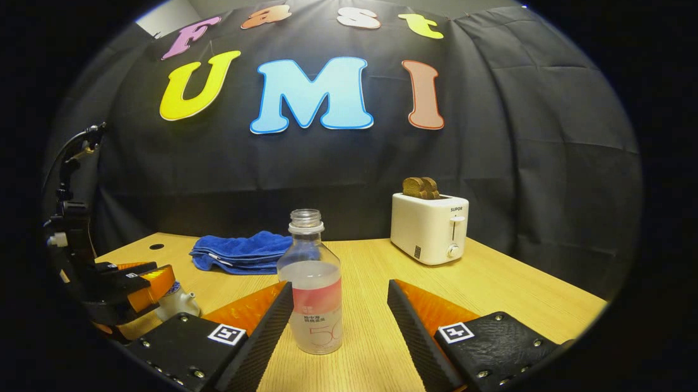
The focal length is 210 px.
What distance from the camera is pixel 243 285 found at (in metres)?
0.305

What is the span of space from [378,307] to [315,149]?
1.440 ft

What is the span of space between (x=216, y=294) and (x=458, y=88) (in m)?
0.958

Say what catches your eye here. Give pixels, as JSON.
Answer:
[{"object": "uncapped water bottle", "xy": [314, 294]}, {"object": "wooden table", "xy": [503, 300]}]

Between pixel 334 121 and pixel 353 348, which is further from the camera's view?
pixel 334 121

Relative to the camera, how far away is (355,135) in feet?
1.728

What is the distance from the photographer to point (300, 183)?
523mm

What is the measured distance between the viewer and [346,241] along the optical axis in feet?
1.853

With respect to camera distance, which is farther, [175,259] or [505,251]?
[505,251]

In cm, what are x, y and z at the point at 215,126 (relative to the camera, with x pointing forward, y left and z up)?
(46.6, 38.8, 23.5)

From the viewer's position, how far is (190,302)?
0.552ft

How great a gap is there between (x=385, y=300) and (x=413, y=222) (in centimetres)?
21.0

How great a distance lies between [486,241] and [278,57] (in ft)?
3.355

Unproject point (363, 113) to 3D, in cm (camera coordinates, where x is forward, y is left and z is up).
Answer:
(52.1, -4.2, 26.2)

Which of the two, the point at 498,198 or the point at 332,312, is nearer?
the point at 332,312

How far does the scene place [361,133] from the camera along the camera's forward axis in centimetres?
52.9

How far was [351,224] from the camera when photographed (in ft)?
1.846

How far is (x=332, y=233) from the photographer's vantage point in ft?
1.839
